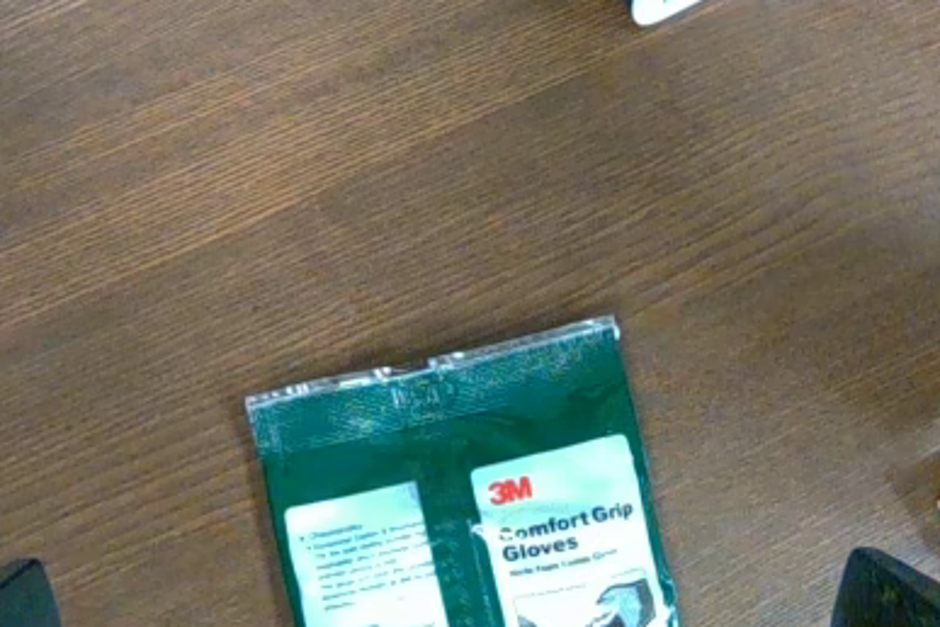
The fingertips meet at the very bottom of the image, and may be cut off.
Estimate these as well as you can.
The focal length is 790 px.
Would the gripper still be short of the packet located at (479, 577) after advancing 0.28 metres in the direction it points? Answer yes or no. no
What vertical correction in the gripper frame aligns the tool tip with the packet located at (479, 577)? Move the gripper 0.136 metres down.
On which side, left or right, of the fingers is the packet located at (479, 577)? Confirmed: right.
